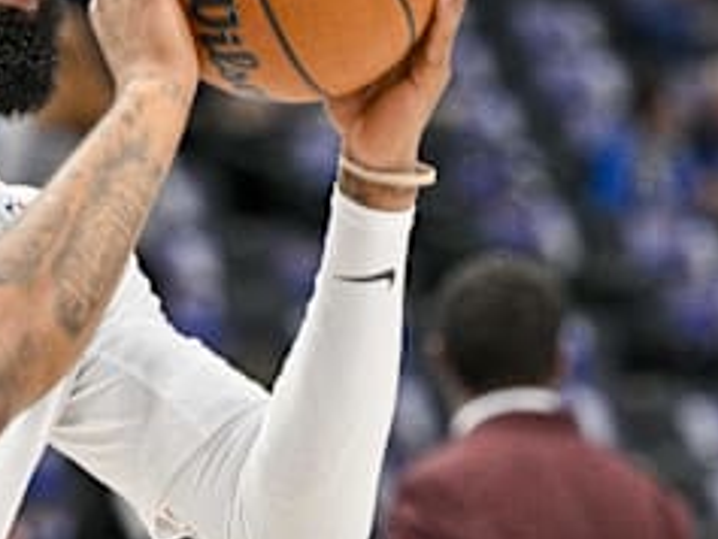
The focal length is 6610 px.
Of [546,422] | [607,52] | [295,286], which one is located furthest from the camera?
[607,52]

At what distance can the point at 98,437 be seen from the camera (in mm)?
6704

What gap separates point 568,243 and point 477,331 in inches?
694

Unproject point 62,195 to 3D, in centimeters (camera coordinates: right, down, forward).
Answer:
(-25, -6, 565)

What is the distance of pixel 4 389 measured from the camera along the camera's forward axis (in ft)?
17.9

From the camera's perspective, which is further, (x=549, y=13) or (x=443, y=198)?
(x=549, y=13)

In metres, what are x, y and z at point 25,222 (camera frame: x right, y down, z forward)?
(-0.28, -0.04, 5.61)

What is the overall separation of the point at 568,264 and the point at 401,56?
21263 millimetres

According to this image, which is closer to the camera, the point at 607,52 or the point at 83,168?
the point at 83,168

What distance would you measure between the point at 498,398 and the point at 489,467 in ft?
0.96

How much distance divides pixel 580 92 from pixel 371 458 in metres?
25.1

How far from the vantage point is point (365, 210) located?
247 inches

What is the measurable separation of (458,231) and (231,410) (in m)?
20.0

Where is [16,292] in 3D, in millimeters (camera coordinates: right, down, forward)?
(-285, 19, 5506)

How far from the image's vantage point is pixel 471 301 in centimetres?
1040

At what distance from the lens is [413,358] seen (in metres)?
22.7

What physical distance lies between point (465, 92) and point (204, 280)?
23.0ft

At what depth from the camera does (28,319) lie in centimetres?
551

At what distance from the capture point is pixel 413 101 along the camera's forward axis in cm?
630

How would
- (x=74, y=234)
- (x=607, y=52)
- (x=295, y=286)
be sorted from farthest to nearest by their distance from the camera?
(x=607, y=52) > (x=295, y=286) > (x=74, y=234)

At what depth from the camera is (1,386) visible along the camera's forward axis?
17.9 feet

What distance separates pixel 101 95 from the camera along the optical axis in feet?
46.1

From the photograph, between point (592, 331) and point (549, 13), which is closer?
point (592, 331)
